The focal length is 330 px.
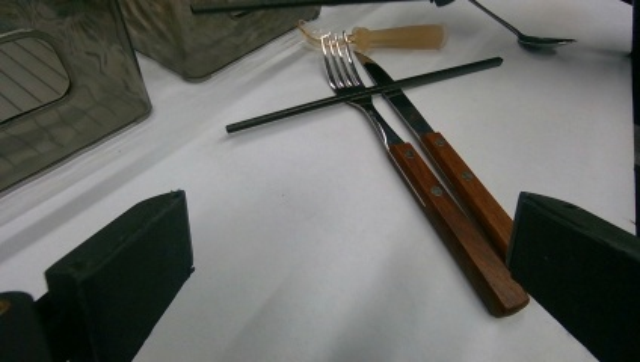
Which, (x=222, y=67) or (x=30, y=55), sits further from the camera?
(x=222, y=67)

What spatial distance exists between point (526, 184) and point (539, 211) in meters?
0.14

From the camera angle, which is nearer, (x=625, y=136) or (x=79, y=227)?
(x=79, y=227)

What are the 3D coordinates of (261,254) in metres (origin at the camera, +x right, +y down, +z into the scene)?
(-0.024, 0.032, 0.141)

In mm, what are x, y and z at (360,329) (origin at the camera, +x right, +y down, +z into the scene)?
(16, 58, 126)

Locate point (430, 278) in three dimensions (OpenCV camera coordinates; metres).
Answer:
(0.049, 0.043, 0.143)

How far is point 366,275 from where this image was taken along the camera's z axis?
141 mm

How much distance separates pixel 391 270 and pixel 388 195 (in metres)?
0.04

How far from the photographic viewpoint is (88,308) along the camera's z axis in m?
0.05

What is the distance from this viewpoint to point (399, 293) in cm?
13.7

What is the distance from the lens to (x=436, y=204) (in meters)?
0.16

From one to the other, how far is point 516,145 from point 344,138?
4.45 inches

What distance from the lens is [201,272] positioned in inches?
5.22

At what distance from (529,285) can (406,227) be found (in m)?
0.08

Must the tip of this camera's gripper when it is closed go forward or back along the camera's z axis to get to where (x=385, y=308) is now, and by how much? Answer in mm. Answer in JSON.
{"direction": "forward", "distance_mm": 20}

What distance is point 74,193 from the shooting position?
0.15 meters

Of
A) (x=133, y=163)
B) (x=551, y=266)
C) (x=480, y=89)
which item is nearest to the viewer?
(x=551, y=266)

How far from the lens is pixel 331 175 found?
174 millimetres

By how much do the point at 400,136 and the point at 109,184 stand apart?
159mm

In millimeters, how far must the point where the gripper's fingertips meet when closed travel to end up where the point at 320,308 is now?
48

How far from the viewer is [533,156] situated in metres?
0.20

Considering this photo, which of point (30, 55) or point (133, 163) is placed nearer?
point (30, 55)

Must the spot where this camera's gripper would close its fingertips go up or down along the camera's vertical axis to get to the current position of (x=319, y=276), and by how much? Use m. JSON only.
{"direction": "down", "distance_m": 0.034}

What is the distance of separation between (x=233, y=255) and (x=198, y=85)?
12.4cm

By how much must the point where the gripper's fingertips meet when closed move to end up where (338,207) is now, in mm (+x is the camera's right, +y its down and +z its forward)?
(-1, 7, 49)

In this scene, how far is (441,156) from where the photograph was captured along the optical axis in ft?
0.59

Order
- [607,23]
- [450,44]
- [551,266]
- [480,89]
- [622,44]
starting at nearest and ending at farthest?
[551,266] → [480,89] → [450,44] → [622,44] → [607,23]
